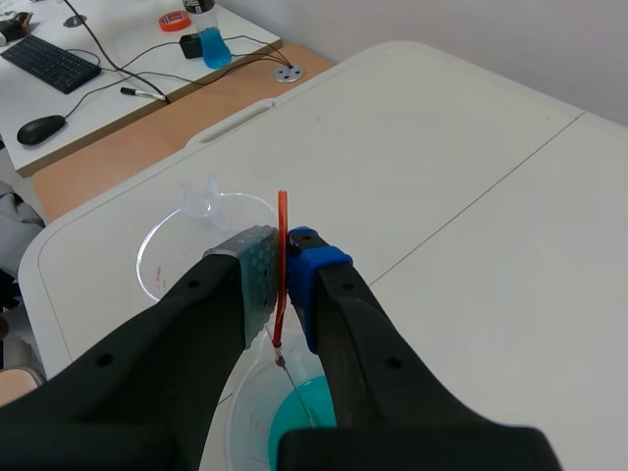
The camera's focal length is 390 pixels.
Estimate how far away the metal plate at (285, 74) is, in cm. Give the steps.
Physical span ≈ 7.3 cm
Opposite edges: (274, 76), (304, 71)
Apparent span = √((304 − 274)² + (76 − 71)²) = 30 px
Distance = focal length × physical span ÷ apparent span = 390 × 7.3 ÷ 30 = 94.9 cm
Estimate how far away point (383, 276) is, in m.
0.325
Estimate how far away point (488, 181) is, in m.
0.371
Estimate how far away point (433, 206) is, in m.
0.360
